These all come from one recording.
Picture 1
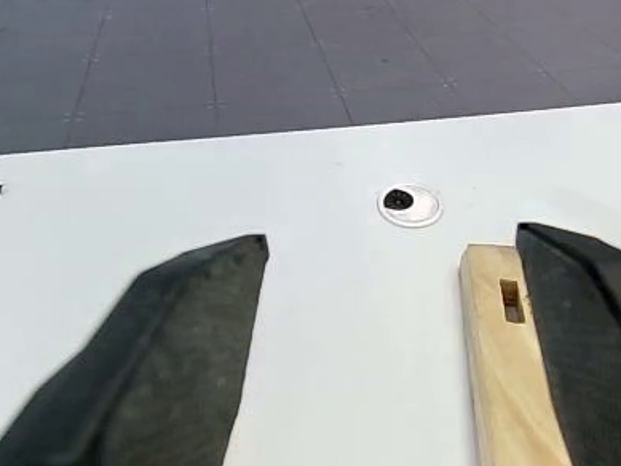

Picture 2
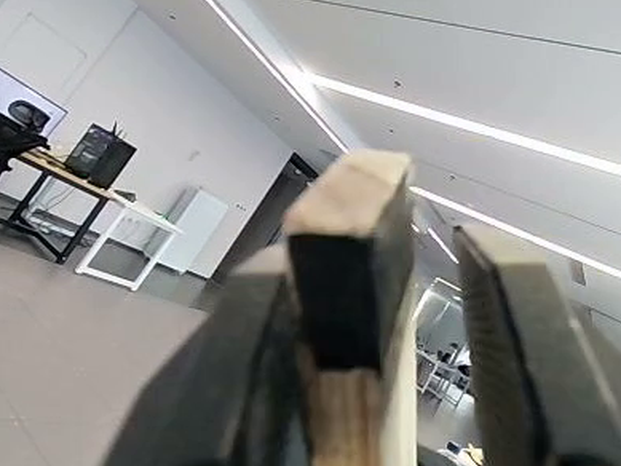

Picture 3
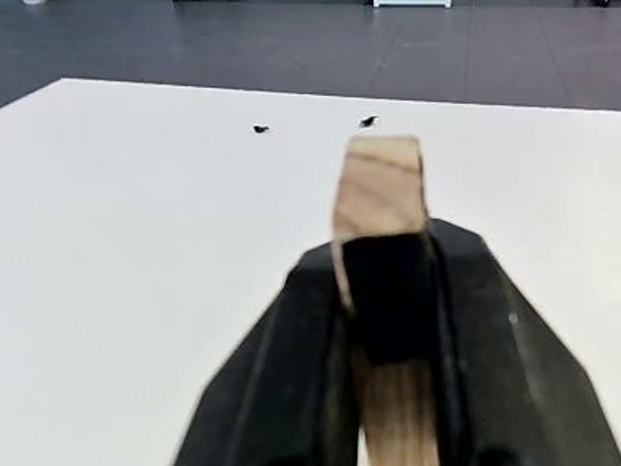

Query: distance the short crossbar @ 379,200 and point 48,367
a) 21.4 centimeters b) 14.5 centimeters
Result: a
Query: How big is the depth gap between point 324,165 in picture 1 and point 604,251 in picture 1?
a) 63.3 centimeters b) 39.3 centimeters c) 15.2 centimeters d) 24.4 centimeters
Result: b
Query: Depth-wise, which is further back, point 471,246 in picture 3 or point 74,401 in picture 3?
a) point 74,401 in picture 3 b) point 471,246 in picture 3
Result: a
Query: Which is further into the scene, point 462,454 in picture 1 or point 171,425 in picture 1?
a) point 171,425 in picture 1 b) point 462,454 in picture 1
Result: b
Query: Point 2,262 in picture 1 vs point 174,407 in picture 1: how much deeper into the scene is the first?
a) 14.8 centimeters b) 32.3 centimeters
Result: b
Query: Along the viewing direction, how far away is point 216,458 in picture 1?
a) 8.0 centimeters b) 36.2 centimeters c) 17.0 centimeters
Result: a
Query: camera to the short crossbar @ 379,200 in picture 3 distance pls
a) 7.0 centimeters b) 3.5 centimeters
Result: a
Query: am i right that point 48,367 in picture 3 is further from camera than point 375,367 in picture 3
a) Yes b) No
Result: a
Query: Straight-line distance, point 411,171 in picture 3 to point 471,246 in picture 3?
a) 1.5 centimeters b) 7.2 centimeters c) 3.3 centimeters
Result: a
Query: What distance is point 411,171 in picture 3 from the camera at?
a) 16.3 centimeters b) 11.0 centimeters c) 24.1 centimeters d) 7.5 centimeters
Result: d
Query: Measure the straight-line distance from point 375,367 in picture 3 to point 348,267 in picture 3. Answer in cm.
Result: 1.7 centimeters.
